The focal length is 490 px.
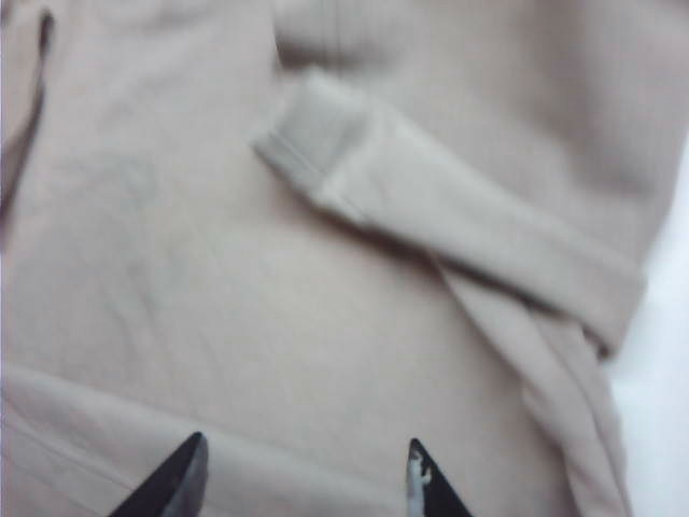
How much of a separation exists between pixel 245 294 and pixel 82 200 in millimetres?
149

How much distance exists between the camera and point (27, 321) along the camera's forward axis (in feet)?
1.061

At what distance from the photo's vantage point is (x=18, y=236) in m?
0.333

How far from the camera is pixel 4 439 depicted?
1.044 ft

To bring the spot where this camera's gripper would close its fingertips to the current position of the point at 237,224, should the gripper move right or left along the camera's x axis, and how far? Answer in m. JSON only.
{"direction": "left", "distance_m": 0.047}

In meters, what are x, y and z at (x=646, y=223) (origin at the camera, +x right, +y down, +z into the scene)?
(0.091, -0.010, 0.152)

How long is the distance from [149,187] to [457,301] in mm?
190

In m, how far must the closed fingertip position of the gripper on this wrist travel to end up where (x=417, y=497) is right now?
0.023

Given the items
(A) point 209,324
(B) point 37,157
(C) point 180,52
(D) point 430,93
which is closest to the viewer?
(D) point 430,93

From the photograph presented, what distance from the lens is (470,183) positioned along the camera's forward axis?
0.598ft

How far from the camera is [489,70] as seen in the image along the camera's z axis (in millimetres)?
186

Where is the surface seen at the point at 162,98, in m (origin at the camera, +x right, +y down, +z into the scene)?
(-0.109, -0.091, 0.284)

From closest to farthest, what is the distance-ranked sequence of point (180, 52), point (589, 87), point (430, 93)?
point (589, 87) < point (430, 93) < point (180, 52)

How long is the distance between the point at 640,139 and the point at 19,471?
0.375m

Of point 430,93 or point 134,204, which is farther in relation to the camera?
point 134,204

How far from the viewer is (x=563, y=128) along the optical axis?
169mm

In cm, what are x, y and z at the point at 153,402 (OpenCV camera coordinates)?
(-10.1, 7.5, 25.3)

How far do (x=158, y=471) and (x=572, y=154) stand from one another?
153 mm

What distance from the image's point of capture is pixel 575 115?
0.167 m

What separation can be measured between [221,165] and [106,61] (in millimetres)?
139

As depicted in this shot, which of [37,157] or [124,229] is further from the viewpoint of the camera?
[37,157]

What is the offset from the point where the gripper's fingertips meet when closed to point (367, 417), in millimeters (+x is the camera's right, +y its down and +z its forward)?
(16, 25, 95)

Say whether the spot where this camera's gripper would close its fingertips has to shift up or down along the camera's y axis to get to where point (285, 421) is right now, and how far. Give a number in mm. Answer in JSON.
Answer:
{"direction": "down", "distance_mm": 33}

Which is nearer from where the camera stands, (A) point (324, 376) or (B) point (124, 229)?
(A) point (324, 376)

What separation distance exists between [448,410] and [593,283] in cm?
6.6

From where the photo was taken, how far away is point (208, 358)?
0.780 ft

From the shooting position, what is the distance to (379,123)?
0.203 metres
